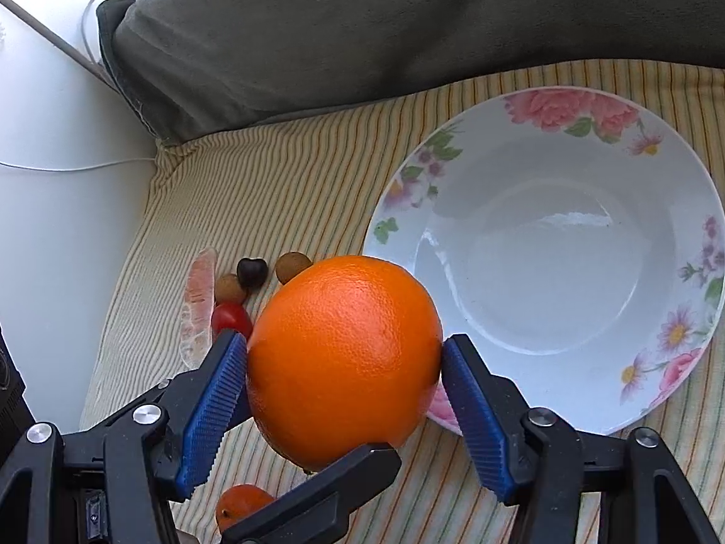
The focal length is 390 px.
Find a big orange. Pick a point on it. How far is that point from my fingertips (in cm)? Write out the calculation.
Where the fingertips would meet: pixel (343, 347), depth: about 12.9 cm
Big orange: pixel (345, 356), depth: about 9.2 cm
Forward = object depth - fingertip depth = 9.2 - 12.9 = -3.7 cm
Right of the fingertips: about 0.0 cm
Down from the fingertips: about -0.8 cm
Total distance = sqrt(forward^2 + right^2 + down^2) = sqrt((-3.7)^2 + 0.0^2 + (-0.8)^2) = 3.8 cm
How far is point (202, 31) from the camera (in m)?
0.26
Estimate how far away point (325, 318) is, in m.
0.10
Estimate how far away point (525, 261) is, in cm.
16.5
